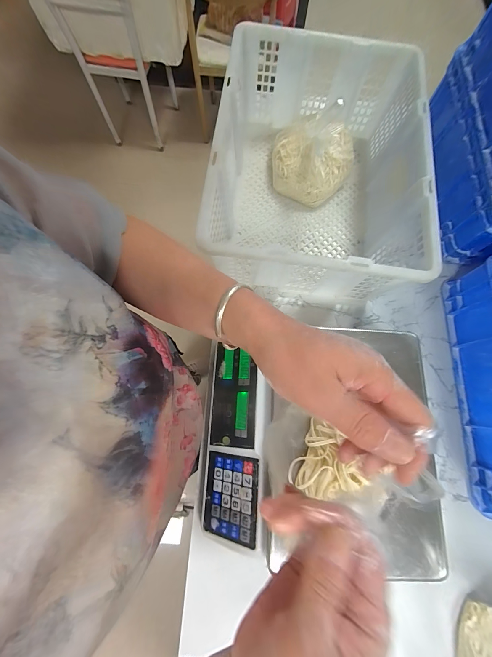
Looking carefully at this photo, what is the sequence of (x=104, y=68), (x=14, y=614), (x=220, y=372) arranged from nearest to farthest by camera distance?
(x=14, y=614)
(x=220, y=372)
(x=104, y=68)

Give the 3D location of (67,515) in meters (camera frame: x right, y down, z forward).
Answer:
(-0.100, 0.104, 0.152)

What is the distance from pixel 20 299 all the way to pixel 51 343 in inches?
1.14

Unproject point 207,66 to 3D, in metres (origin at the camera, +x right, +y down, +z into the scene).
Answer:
(-0.187, -1.275, 1.323)

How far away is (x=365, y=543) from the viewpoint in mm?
152

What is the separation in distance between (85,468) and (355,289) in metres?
0.459

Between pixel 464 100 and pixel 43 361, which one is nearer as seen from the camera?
pixel 43 361

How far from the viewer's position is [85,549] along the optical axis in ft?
0.557

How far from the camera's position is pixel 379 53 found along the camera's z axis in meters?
0.517

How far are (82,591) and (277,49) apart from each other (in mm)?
796

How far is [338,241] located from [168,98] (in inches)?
77.36

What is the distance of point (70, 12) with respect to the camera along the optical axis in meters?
1.164

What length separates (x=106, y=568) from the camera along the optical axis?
18.0 centimetres

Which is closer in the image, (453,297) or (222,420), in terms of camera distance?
(222,420)

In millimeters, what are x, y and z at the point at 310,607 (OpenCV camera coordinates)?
(33, 140, 136)

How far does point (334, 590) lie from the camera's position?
14.0 cm

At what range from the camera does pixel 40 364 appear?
15.5 cm

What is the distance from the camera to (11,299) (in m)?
0.143

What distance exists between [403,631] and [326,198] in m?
0.767

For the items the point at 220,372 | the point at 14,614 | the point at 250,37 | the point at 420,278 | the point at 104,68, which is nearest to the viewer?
the point at 14,614

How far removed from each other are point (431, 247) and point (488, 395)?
0.269 m

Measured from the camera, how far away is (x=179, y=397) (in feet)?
1.140

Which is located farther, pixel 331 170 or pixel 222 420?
pixel 331 170
